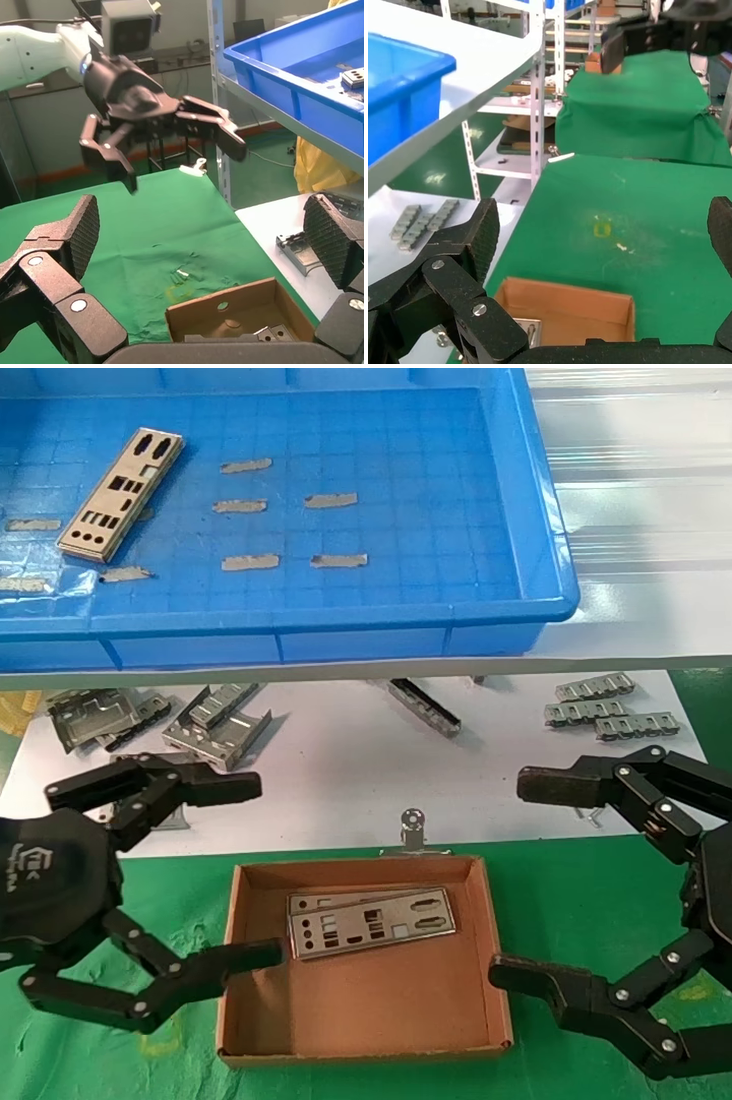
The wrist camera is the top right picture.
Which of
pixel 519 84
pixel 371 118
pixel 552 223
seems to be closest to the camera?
pixel 371 118

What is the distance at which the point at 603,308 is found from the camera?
1.458 feet

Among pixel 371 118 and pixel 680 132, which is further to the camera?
pixel 680 132

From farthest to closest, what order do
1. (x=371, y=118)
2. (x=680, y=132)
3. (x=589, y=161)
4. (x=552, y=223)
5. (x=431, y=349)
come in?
(x=680, y=132) > (x=589, y=161) > (x=552, y=223) > (x=431, y=349) > (x=371, y=118)

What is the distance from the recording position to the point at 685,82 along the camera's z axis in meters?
1.521

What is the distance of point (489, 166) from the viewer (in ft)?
5.773

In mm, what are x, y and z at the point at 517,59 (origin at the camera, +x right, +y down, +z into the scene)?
(-53, -208, 568)

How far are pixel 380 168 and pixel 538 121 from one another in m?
0.506

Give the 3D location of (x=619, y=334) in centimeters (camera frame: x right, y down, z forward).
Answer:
(9.5, 20.8, 43.7)

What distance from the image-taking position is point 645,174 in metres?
0.794

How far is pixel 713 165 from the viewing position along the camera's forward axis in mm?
1264

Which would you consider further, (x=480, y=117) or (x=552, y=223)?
(x=480, y=117)

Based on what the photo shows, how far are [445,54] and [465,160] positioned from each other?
217.1 centimetres

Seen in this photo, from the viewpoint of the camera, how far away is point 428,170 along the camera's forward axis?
7.698 ft

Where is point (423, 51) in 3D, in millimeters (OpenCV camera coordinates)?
(-127, -131, 344)

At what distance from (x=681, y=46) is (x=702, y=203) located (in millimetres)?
483

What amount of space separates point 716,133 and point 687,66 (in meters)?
0.711

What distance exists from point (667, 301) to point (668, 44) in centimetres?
36.7

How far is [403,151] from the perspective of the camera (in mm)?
300

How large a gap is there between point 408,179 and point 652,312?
2093 millimetres

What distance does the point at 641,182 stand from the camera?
763 millimetres

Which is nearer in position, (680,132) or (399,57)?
(399,57)

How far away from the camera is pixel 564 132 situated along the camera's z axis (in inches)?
53.90
